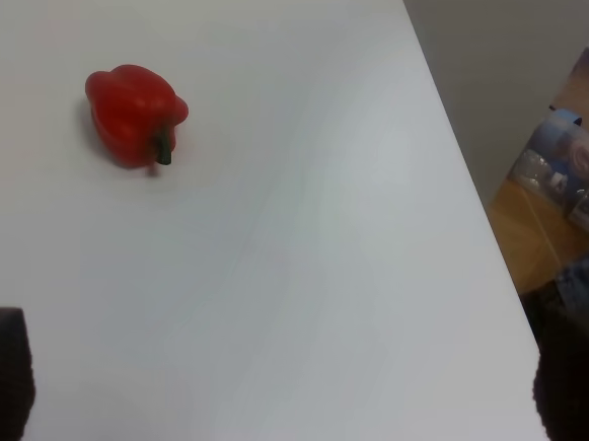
Q: Please work out how wide the pepper is.
A: 64 millimetres
Q: Checking: how far is the pepper from my camera right now?
A: 398 millimetres
